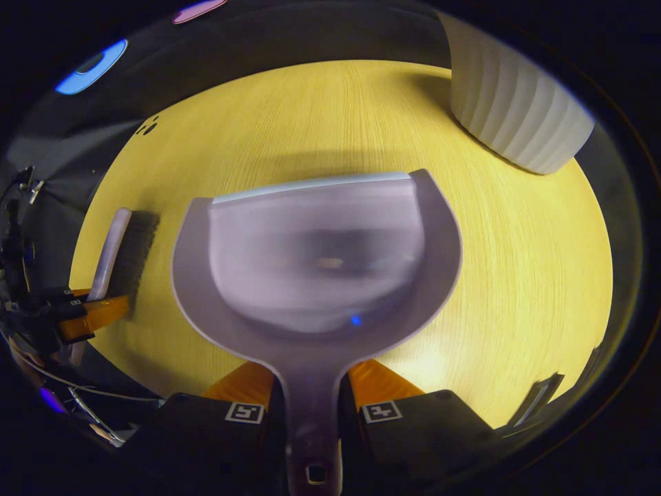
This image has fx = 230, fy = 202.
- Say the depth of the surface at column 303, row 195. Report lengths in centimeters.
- 16.4 cm
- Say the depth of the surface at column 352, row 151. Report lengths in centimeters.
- 21.5 cm
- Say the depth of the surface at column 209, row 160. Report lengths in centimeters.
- 23.9 cm
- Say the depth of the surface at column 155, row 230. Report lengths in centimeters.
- 21.8 cm
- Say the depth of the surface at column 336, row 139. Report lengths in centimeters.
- 22.2 cm
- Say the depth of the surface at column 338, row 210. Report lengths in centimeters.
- 16.3 cm
